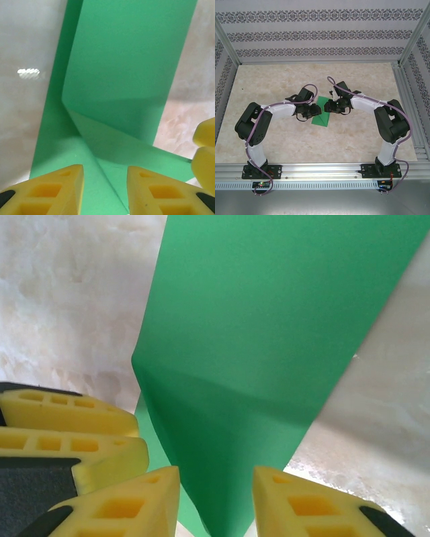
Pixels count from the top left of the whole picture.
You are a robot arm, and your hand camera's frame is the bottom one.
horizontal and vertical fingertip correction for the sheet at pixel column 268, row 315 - Right 2.3 cm, then up 4.7 cm.
